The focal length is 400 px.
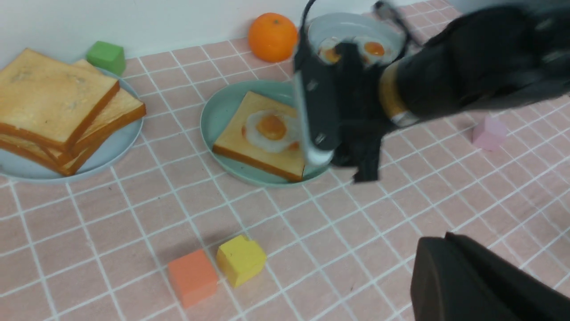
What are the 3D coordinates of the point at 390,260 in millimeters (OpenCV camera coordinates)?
(120, 111, 472)

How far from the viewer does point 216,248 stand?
1.421 ft

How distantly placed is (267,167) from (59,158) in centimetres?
22.1

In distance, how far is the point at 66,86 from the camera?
0.467 m

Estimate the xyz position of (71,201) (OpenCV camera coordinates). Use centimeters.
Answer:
(-23.1, 3.8, 43.1)

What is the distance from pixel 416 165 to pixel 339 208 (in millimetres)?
152

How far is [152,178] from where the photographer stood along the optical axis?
472mm

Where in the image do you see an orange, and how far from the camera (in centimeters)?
[273, 30], 59.9 centimeters

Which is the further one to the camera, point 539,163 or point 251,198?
point 539,163

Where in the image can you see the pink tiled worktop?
[133, 205]

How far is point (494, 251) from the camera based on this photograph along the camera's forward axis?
50.6cm

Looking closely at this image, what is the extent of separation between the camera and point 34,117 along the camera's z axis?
0.430 meters

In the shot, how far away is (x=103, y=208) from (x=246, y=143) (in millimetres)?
173

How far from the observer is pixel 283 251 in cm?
44.9

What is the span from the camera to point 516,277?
8.9 centimetres

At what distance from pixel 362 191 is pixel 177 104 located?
27.8 cm

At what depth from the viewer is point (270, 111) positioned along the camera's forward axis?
0.527 meters

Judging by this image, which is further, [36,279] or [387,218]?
[387,218]
